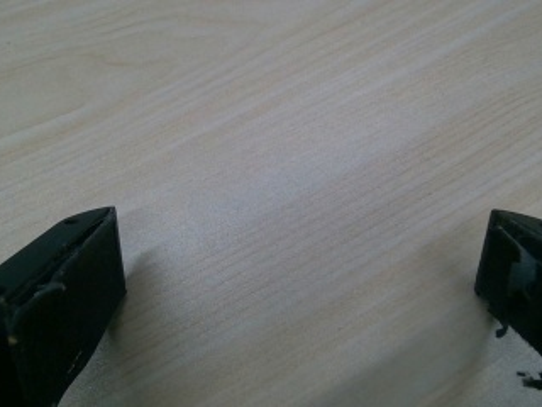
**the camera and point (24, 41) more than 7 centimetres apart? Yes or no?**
yes

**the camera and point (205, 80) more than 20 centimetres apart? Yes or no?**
no

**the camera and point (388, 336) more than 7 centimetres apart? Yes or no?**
yes

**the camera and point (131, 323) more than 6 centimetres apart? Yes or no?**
yes

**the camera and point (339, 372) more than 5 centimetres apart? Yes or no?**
yes

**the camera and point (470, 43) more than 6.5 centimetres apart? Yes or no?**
yes

